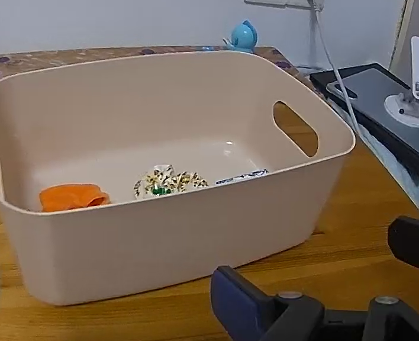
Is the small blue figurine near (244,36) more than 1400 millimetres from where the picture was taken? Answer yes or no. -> no
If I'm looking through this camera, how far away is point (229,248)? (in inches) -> Seen from the camera, point (229,248) lies at a depth of 13.6 inches.
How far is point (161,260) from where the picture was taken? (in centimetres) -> Seen from the camera, point (161,260) lies at a depth of 31.6 centimetres.
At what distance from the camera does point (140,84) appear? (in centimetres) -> The estimated depth of point (140,84) from the camera is 44.6 centimetres.
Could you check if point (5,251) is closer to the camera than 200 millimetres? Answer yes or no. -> no
